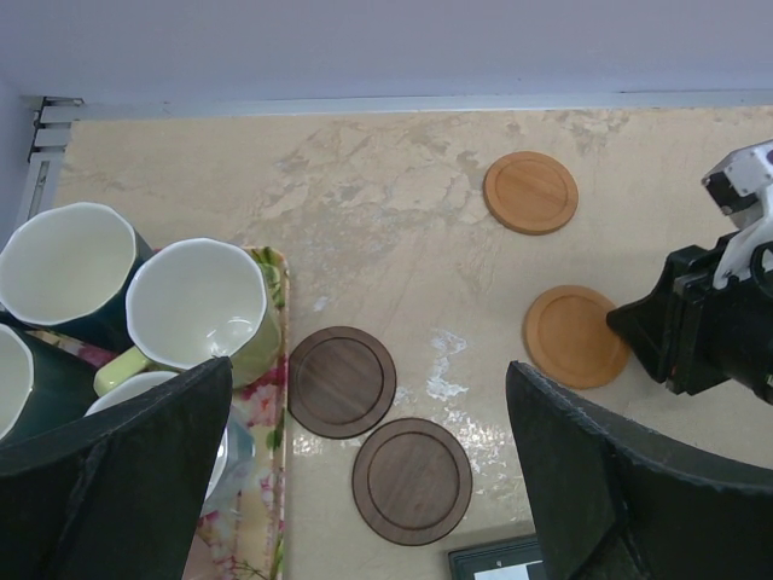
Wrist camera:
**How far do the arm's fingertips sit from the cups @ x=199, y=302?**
226 mm.

